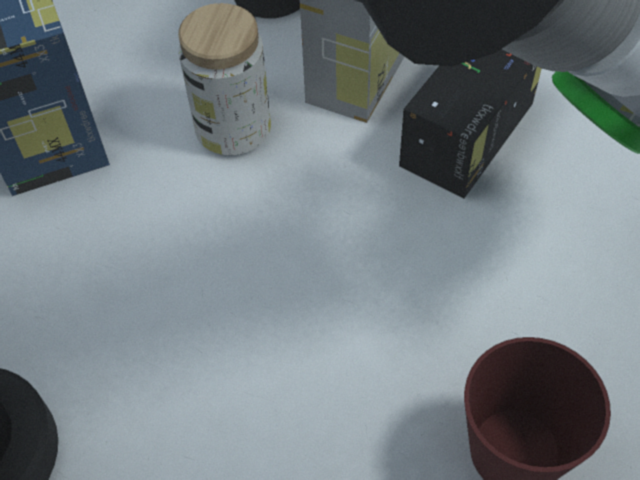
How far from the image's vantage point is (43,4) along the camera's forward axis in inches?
26.53

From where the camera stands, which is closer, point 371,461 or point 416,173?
point 371,461

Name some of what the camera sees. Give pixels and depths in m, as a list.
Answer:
- box (465, 118): 0.709 m

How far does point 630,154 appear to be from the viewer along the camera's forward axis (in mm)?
781

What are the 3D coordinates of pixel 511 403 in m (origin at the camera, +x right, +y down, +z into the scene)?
(0.137, 0.117, 0.641)

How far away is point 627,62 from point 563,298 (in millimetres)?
291

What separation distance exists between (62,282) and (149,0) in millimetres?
332

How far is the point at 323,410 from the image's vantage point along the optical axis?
25.83 inches

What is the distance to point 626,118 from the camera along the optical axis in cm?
54.2

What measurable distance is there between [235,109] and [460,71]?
187 mm

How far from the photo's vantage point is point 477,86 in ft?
2.388

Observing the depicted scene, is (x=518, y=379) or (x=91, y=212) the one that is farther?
(x=91, y=212)

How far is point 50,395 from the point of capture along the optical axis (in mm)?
668

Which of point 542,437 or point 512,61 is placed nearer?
point 542,437

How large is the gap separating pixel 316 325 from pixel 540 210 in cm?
21.5

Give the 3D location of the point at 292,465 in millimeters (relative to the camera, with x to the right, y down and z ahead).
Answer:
(-19, 159, 634)

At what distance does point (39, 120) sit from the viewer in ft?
2.345

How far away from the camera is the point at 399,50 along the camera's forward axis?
340mm
